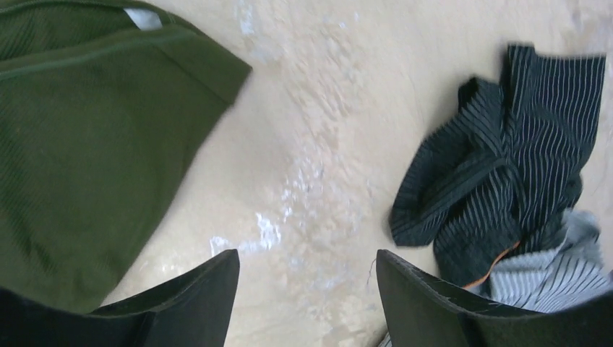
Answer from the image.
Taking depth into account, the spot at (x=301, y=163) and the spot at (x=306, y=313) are 139 millimeters apart.
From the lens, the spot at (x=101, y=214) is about 205 millimeters away.
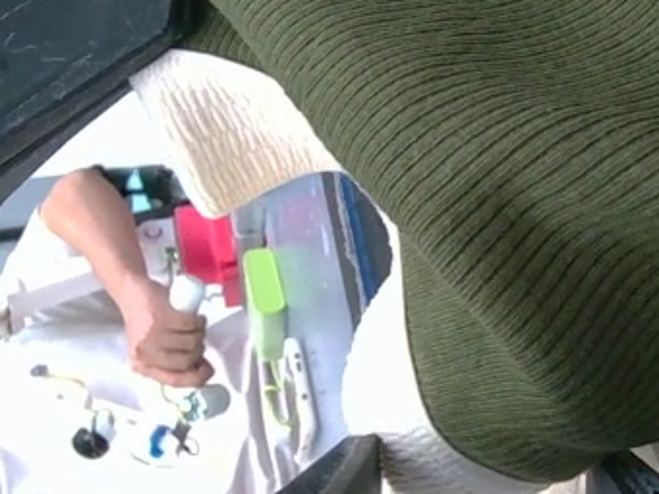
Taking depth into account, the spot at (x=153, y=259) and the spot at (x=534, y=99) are 1122 millimeters apart.
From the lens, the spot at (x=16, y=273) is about 1140 millimeters away.
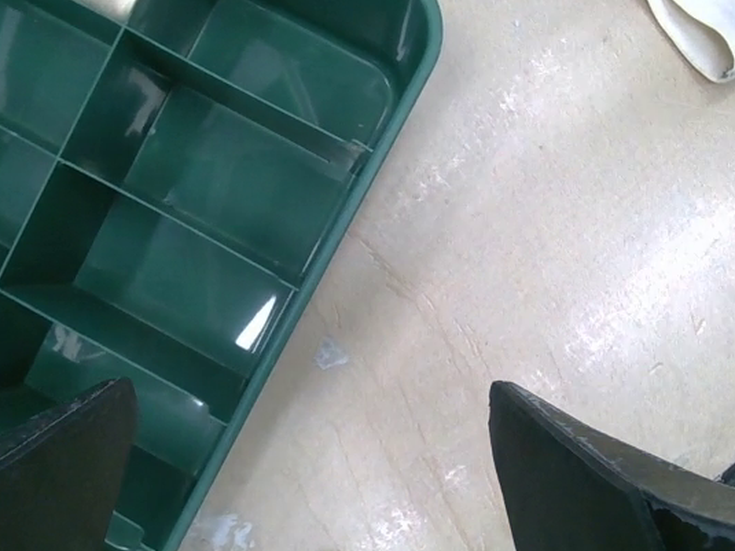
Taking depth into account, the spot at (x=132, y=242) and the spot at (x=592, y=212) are 235 millimeters apart.
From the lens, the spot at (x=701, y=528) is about 64 millimeters away.
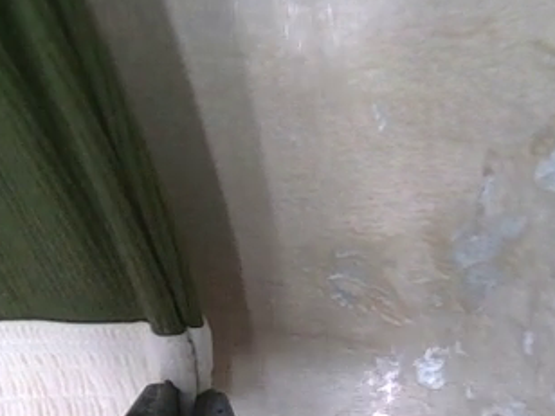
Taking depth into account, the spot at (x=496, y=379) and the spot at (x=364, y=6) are 76 millimeters apart.
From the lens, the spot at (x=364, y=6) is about 140 millimeters away.
